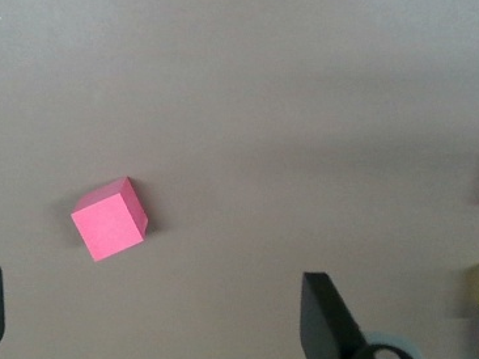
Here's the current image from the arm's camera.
> Fingertips to the pale pink matte cube at <109, 218>, what's the distance?
around 38 cm
